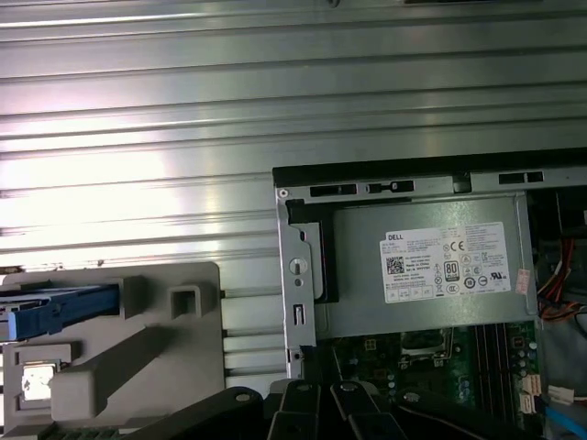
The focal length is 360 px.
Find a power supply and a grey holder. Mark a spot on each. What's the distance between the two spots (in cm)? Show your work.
Power supply: pixel (423, 267), depth ≈ 21.7 cm
Grey holder: pixel (138, 368), depth ≈ 31.1 cm
Gap across the image ≈ 23.4 cm
Depth gap = 31.1 - 21.7 = 9.4 cm
Straight-line distance = √(gap across the image² + depth gap²) = √(23.4² + 9.4²) = 25.2 cm
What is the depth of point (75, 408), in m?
0.22
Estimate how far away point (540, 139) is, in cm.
38.7
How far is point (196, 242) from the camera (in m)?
0.37
